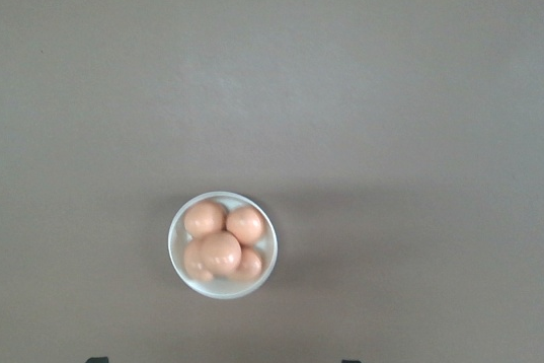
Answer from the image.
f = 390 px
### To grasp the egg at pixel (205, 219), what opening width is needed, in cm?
4.7 centimeters

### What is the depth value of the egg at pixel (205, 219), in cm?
41.6 centimeters

